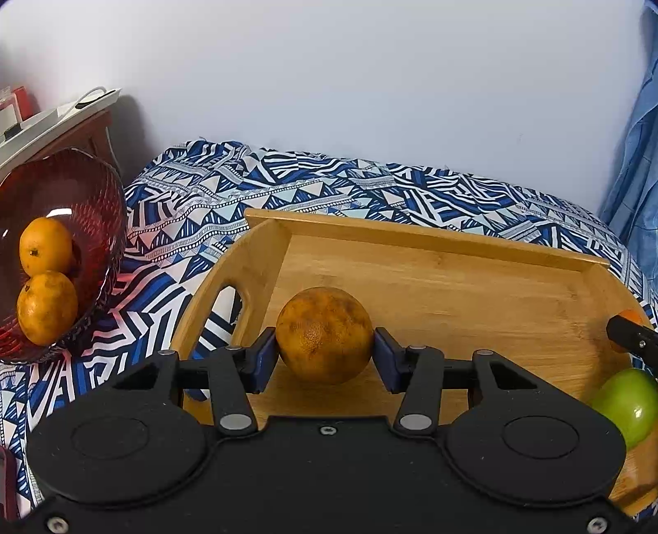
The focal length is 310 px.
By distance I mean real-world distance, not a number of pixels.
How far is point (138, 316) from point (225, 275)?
0.318ft

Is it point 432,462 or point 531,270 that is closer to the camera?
point 432,462

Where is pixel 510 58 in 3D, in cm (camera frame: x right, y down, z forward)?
(27.4, -29.8, 32.3)

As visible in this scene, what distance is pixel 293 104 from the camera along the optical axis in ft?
1.410

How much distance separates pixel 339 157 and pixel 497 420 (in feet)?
1.541

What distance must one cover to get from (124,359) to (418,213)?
31.0 cm

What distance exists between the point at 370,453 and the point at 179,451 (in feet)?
0.124

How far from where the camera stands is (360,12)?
1.050 feet

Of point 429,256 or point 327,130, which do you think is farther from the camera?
point 327,130

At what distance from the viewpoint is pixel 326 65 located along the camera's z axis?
383mm

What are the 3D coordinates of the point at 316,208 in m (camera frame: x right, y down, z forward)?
(-0.010, -0.051, 0.318)

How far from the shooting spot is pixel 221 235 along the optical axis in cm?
27.6

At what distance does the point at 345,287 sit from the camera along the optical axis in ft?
0.727

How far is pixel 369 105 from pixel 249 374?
1.408 feet

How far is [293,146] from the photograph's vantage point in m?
0.475

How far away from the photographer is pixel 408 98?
0.403m

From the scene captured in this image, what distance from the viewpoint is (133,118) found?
0.453 meters

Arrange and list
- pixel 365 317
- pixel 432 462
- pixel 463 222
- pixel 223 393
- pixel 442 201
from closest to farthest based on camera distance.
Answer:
pixel 432 462, pixel 223 393, pixel 365 317, pixel 463 222, pixel 442 201

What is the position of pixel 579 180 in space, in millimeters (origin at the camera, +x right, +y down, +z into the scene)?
(490, -151, 429)

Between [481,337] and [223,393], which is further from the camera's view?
[481,337]

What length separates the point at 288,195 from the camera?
34.1 centimetres

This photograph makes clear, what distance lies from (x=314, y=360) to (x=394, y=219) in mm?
213

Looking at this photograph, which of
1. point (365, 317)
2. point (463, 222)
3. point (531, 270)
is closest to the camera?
point (365, 317)
